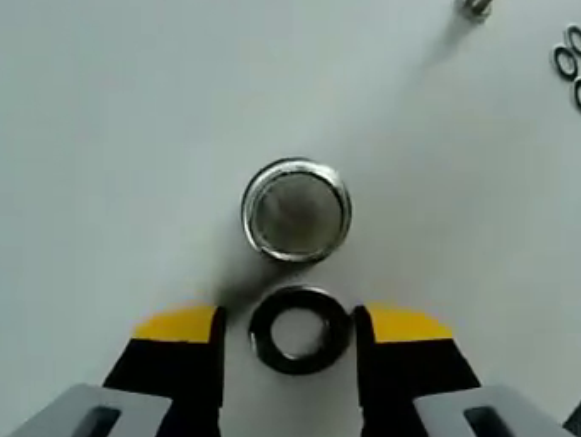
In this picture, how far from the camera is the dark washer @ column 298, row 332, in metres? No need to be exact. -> 0.14 m.
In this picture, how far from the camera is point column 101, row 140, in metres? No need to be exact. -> 0.13 m.
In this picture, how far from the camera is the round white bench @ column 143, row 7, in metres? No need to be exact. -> 0.13 m.
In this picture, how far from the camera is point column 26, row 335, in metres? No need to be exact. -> 0.14 m.
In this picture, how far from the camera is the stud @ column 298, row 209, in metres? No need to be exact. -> 0.13 m.
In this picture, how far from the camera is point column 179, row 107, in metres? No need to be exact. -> 0.13 m.
